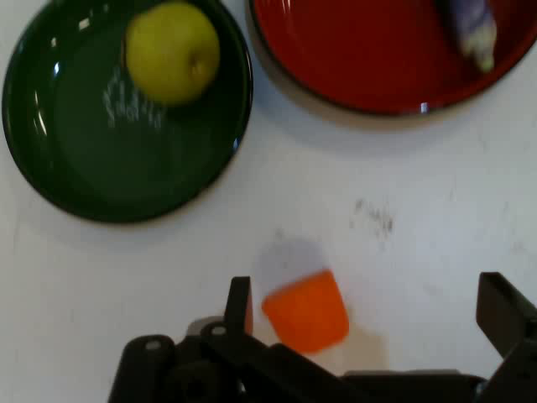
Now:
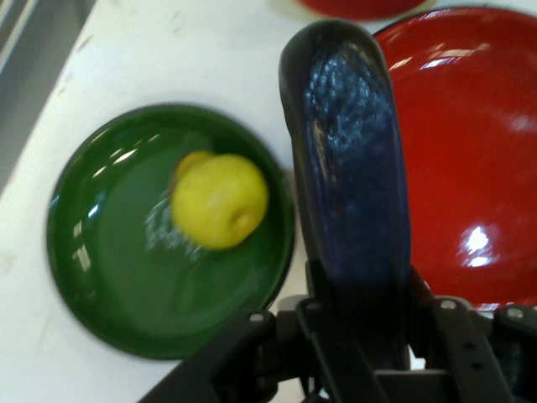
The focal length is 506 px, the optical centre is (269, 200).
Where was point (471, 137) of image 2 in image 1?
out of view
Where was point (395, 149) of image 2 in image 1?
out of view
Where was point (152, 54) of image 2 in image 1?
out of view
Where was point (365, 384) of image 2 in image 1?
on the gripper
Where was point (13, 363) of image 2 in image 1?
out of view
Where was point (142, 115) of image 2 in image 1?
out of view
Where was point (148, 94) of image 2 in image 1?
out of view
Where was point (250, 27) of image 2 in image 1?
out of view
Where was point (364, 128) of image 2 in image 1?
out of view
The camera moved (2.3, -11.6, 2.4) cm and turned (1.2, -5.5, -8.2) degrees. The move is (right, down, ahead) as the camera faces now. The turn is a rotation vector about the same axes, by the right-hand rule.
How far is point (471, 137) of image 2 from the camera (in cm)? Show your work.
Same point in image 1: out of view, so can't triangulate
Depth: about 41.5 cm
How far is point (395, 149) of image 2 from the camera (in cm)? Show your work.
Same point in image 1: out of view, so can't triangulate
Depth: about 15.4 cm
